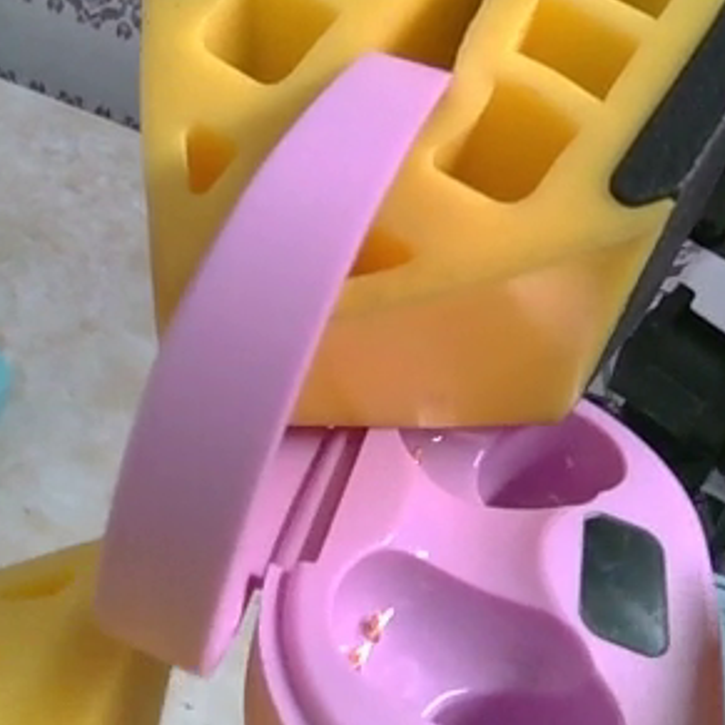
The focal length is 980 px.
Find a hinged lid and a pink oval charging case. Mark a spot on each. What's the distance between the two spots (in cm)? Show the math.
Hinged lid: pixel (198, 494), depth ≈ 5.9 cm
Pink oval charging case: pixel (487, 649), depth ≈ 8.4 cm
Offset across the image ≈ 2.7 cm
Depth offset = 8.4 - 5.9 = 2.5 cm
Straight-line distance = √(offset across the image² + depth offset²) = √(2.7² + 2.5²) = 3.7 cm
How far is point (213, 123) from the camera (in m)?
0.09
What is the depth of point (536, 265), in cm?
8.4
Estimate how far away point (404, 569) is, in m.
0.09
